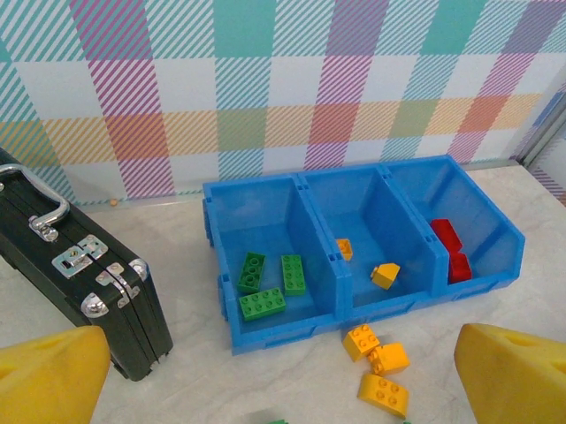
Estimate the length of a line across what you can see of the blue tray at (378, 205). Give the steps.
Real span: about 24.7 cm
Edges: (352, 167), (381, 318)
Span in the image = sqrt((381 - 352)^2 + (318 - 167)^2) = 154 px
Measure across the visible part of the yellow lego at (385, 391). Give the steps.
Real span: about 3.5 cm
Edges: (379, 407), (391, 381)
Span in the image = sqrt((391 - 379)^2 + (407 - 381)^2) = 29 px
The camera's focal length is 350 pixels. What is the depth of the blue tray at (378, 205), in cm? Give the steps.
Depth = focal length * real span / span in the image = 350 * 24.7 / 154 = 56.1 cm
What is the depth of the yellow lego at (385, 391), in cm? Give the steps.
Depth = focal length * real span / span in the image = 350 * 3.5 / 29 = 42.2 cm
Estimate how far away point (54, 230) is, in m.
0.318
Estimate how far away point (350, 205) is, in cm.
65.3
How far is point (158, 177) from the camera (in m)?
0.647
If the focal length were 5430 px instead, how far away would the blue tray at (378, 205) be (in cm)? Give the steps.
Depth = focal length * real span / span in the image = 5430 * 24.7 / 154 = 870.9 cm
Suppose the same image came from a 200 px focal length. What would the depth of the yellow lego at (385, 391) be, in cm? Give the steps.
Depth = focal length * real span / span in the image = 200 * 3.5 / 29 = 24.1 cm
